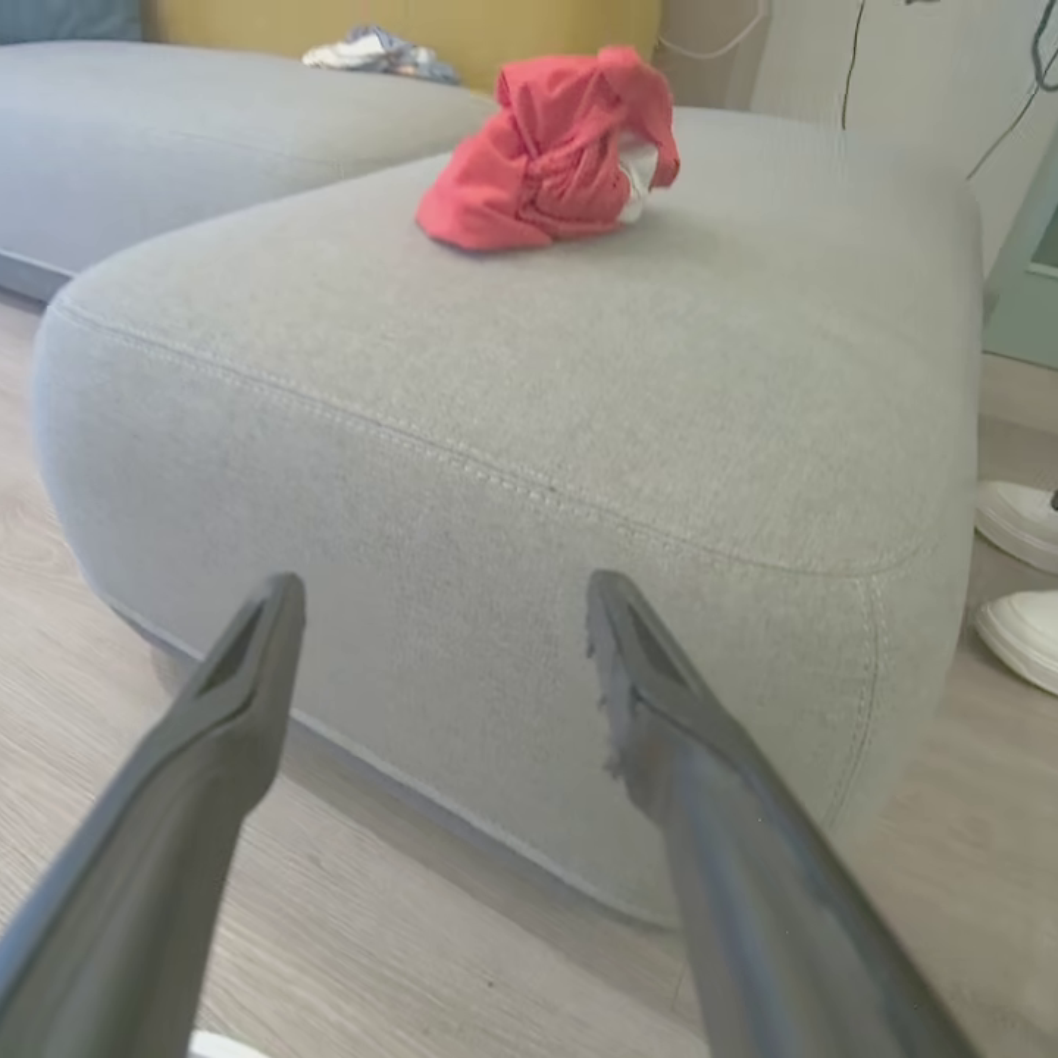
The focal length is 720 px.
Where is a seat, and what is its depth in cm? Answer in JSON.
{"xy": [559, 440], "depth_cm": 32.0}
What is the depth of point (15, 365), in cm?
107.9
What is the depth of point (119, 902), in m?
0.063
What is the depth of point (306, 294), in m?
0.404
